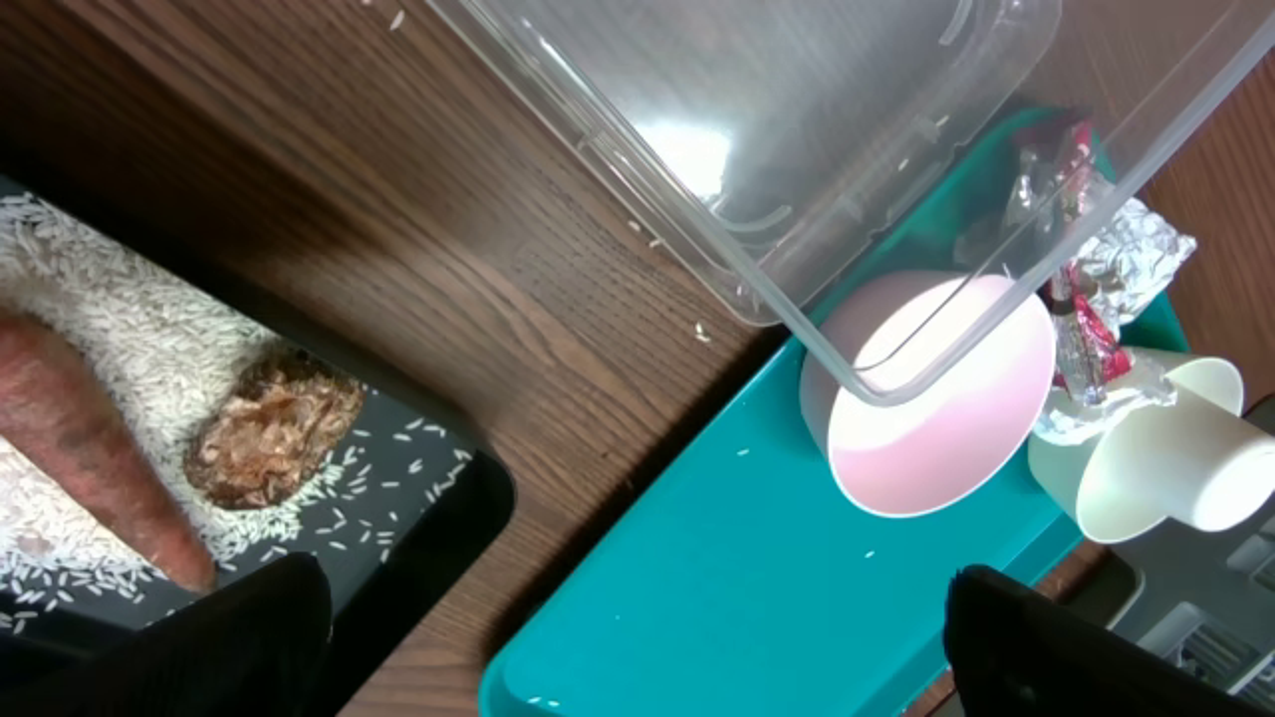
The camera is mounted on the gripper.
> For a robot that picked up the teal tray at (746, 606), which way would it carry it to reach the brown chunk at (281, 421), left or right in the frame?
left
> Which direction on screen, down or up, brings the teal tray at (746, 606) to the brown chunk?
up
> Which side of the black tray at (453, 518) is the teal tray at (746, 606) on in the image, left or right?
right
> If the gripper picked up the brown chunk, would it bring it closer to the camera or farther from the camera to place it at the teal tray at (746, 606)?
farther
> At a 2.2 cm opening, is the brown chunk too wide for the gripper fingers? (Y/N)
Y
